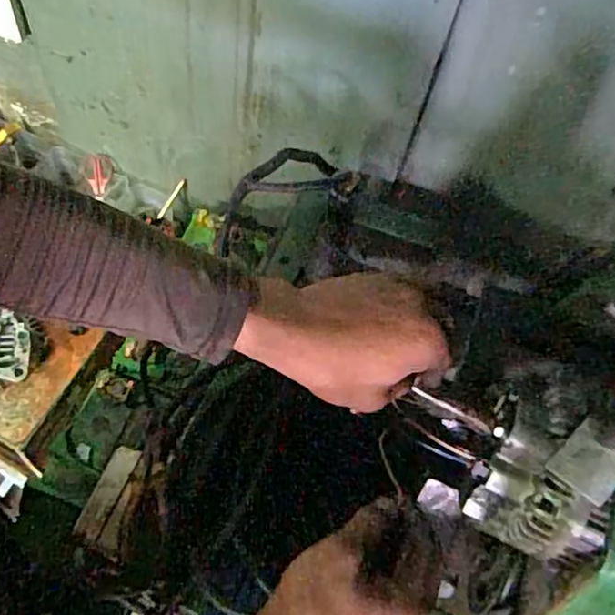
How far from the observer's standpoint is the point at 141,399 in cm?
82.4

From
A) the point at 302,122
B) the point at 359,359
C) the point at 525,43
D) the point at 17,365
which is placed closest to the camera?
the point at 359,359

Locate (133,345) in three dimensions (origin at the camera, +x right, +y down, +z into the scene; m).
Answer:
(-0.245, 0.051, 0.837)

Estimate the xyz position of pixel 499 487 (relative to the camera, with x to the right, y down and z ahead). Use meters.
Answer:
(0.136, 0.130, 0.496)

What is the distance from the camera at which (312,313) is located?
15.07 inches

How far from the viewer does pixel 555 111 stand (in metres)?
0.708

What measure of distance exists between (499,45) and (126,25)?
1.553 ft

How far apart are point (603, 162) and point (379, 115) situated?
25.2cm

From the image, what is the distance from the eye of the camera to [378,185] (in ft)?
2.735

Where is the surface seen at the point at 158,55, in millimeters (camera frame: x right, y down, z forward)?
(-206, -349, 803)

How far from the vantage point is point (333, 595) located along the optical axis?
1.267 ft

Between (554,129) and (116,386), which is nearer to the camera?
(554,129)

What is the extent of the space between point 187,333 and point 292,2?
476 mm

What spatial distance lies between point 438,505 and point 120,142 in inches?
29.67

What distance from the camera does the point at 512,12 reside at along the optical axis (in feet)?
2.016

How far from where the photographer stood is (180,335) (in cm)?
36.9

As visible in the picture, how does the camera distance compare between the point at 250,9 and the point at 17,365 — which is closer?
the point at 250,9

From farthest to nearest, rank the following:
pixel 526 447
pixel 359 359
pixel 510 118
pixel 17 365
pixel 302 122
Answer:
pixel 17 365 → pixel 302 122 → pixel 510 118 → pixel 526 447 → pixel 359 359

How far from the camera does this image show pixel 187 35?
2.493ft

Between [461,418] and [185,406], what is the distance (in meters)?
0.302

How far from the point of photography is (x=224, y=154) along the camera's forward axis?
925 mm

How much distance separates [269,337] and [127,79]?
65.0 centimetres

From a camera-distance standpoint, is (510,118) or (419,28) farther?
(510,118)
